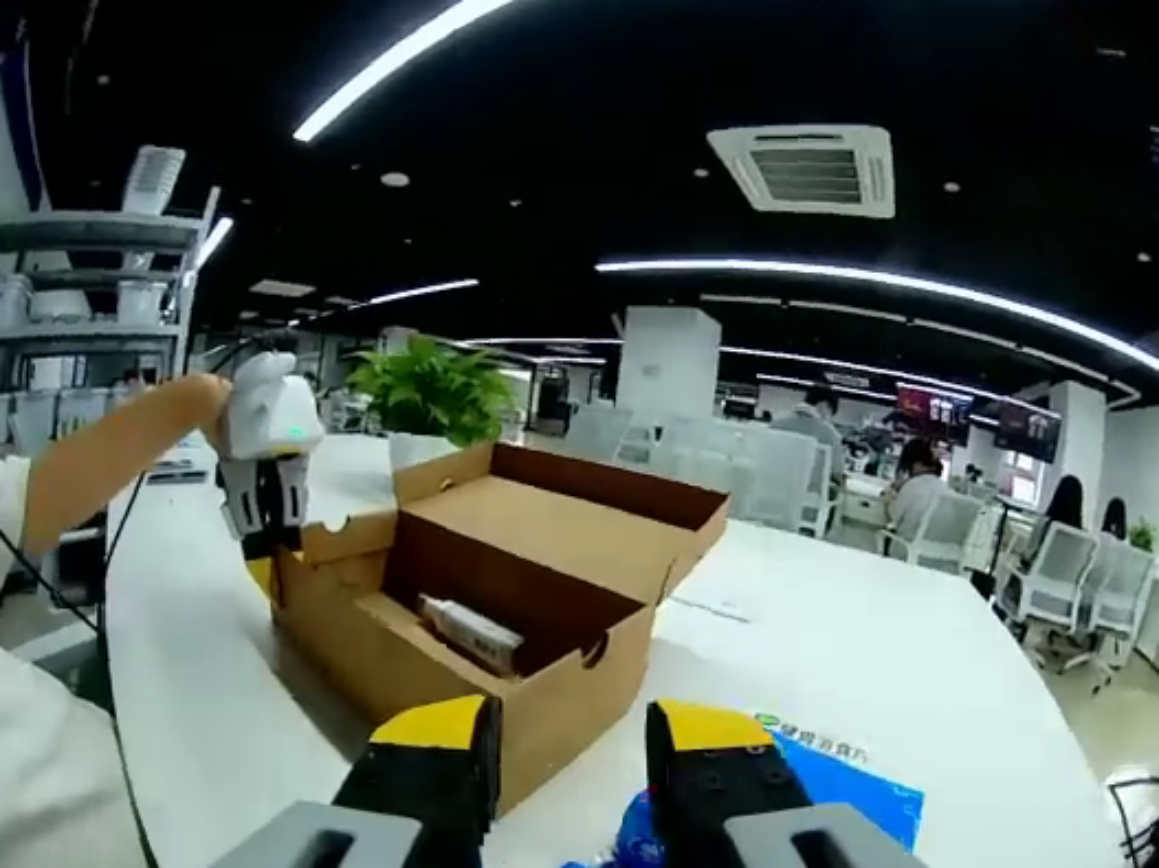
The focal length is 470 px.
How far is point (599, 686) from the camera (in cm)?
26.0
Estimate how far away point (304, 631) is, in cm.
31.1
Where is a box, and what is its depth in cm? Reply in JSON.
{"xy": [564, 550], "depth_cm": 38.4}
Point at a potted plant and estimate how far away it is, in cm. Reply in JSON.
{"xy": [440, 398], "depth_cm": 88.8}
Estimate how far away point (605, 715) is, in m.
0.283
